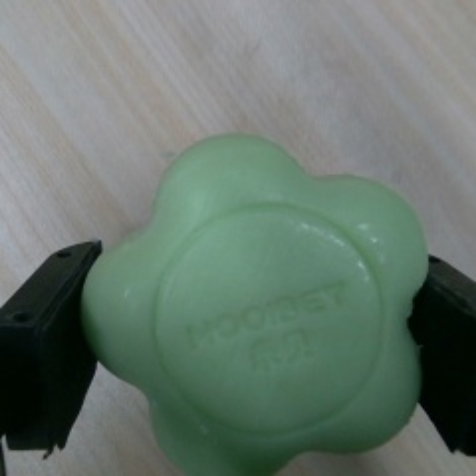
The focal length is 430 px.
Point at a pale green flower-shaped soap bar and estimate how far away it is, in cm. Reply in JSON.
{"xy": [246, 302], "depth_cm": 6.8}
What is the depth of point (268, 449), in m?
0.071
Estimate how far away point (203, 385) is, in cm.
7.0
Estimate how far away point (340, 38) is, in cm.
12.2
